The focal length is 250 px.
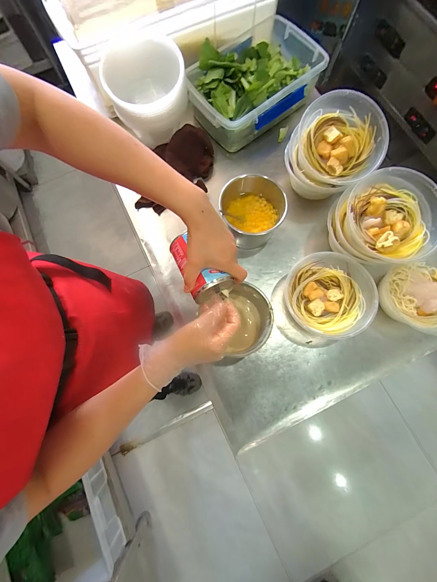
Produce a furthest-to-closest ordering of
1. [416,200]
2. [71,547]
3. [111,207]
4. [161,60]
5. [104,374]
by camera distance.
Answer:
[111,207] > [71,547] > [161,60] > [416,200] > [104,374]

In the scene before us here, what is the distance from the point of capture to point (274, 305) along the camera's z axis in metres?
0.558

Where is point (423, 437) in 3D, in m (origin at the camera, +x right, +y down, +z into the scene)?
(1.051, 0.756, 1.287)

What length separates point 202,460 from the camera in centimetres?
121.3

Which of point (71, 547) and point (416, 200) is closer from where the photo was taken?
point (416, 200)

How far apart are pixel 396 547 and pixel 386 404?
60.4 centimetres

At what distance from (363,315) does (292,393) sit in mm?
203

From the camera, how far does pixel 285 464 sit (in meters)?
1.163

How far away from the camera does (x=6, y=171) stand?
4.296ft

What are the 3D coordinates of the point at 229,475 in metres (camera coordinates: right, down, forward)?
(0.050, 0.899, 1.199)

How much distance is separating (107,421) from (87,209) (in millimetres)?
1561

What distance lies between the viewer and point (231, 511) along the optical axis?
3.830 ft

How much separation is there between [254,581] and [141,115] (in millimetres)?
1739

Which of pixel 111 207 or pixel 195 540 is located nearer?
pixel 195 540

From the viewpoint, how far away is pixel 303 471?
1.146 meters

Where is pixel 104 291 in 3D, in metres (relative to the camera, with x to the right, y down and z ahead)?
(-0.226, 0.002, 0.482)

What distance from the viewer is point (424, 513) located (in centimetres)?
115.2

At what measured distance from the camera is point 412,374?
1.318 meters

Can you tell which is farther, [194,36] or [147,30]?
[194,36]

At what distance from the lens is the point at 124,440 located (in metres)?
1.182

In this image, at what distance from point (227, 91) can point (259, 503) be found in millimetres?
1608

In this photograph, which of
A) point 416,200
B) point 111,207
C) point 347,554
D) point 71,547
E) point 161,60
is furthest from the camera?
point 111,207

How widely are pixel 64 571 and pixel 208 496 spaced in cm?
60.1
